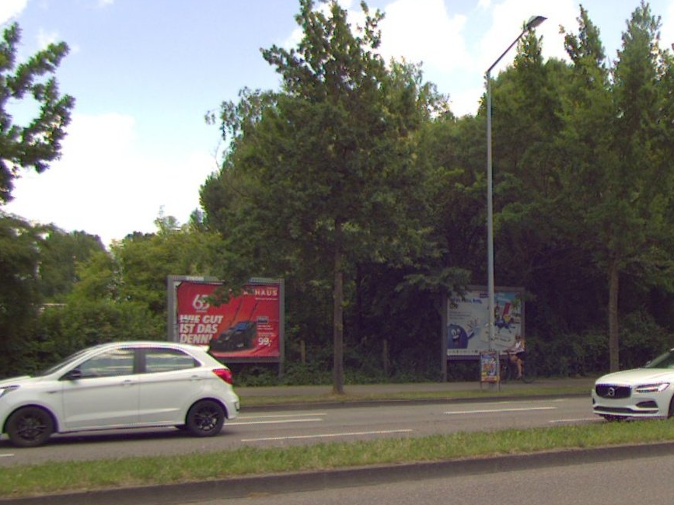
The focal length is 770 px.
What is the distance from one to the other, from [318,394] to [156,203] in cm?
1916

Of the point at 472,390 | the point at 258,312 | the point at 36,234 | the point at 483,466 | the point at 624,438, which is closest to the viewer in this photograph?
the point at 483,466

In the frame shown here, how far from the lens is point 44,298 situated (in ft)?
87.7

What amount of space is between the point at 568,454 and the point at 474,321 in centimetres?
2232

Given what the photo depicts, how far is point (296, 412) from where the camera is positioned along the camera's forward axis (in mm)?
15330

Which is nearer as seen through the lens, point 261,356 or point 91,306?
point 261,356

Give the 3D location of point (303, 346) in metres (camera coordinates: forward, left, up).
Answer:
(28.87, 1.19, -3.41)

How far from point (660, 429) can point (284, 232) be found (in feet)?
42.2

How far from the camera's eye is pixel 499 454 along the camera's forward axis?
7.85m

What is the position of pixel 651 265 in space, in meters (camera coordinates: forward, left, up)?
(32.20, -13.81, -0.46)

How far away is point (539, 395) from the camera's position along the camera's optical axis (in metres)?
19.1

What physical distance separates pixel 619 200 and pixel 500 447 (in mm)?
16302

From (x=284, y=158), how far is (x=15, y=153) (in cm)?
593

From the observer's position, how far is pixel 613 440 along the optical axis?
27.8ft

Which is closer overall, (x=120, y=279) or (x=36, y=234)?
(x=36, y=234)

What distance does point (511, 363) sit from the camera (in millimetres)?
26634

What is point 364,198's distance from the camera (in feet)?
64.7

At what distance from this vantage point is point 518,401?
56.9 feet

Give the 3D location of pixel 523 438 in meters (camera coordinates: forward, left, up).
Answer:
(8.23, -2.08, -2.00)

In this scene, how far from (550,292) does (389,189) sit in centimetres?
1679

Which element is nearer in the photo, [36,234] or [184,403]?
[184,403]

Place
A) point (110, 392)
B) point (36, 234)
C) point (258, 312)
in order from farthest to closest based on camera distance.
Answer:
point (258, 312) > point (36, 234) > point (110, 392)

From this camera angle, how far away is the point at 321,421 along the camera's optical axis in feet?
43.0
